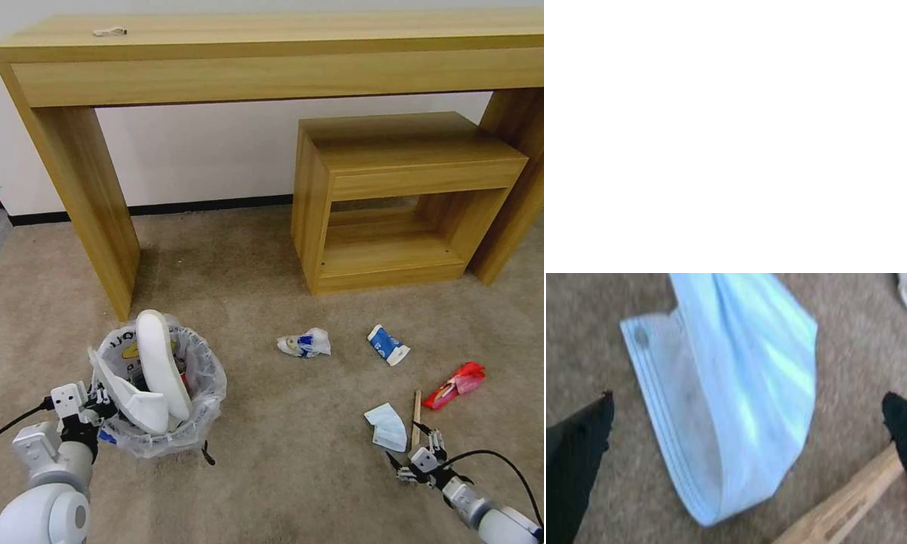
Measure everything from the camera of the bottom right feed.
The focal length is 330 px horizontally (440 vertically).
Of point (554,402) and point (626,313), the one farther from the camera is point (626,313).
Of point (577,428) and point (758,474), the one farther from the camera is point (758,474).
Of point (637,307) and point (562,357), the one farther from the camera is point (637,307).
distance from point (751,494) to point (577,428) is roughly 8 centimetres
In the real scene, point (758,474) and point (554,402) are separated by 9 centimetres, point to point.
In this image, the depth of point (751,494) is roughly 16 centimetres.
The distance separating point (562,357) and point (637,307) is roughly 4 centimetres.
